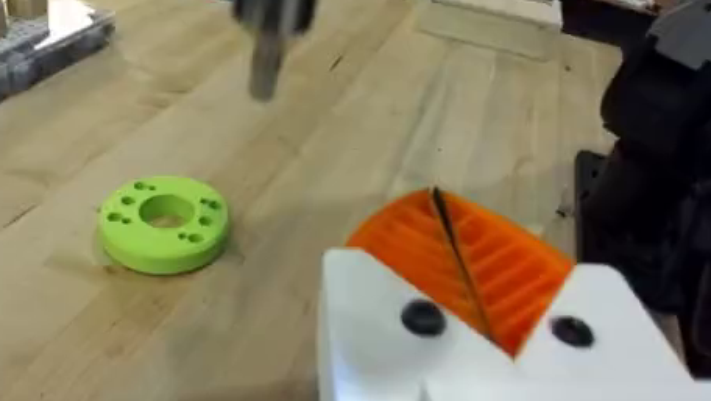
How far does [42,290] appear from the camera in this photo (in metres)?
0.328

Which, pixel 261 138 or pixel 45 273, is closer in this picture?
pixel 45 273

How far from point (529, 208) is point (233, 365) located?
0.968 feet

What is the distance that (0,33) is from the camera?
1.627 feet

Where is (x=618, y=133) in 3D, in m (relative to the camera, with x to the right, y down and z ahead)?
(0.189, -0.049, 0.431)

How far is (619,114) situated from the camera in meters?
0.425

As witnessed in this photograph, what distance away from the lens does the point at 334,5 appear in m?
0.833

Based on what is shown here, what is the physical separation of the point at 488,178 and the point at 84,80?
1.308 feet

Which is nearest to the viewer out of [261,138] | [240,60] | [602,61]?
[261,138]

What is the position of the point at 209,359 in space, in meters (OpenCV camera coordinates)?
(-0.082, 0.089, 0.316)

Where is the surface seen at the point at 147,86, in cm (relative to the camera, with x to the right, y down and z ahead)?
(-20.7, -11.3, 54.5)

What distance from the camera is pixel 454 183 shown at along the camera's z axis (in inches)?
20.09

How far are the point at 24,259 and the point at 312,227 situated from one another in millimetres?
196

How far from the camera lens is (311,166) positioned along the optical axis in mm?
489

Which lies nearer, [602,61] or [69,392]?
[69,392]

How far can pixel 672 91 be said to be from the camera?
0.400m

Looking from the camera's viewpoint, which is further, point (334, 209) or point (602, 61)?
point (602, 61)

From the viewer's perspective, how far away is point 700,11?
1.231 ft

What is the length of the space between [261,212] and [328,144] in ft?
0.403

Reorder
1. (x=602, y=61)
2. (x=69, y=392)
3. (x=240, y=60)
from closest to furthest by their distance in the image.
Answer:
(x=69, y=392), (x=240, y=60), (x=602, y=61)

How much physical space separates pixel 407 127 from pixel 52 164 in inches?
12.98

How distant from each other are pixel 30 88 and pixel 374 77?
0.363 meters

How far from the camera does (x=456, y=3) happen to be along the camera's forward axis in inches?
31.07
